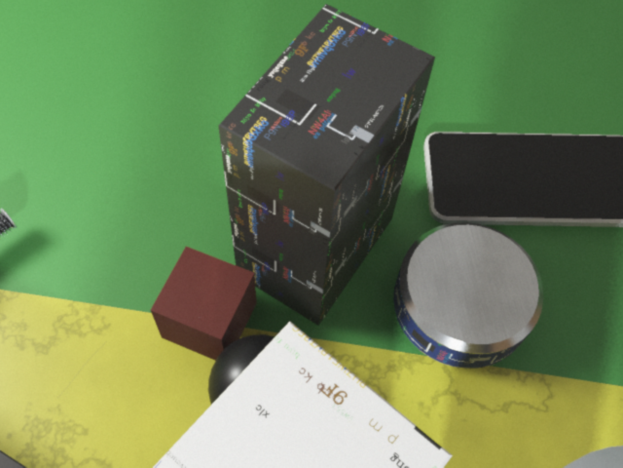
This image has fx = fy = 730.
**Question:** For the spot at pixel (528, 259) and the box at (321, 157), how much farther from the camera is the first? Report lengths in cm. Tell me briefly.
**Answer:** by 12.0 cm

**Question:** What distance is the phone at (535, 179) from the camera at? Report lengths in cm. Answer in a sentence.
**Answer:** The phone at (535, 179) sits about 50.2 cm away.

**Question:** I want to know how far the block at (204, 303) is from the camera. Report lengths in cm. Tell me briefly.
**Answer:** 41.1 cm from the camera.

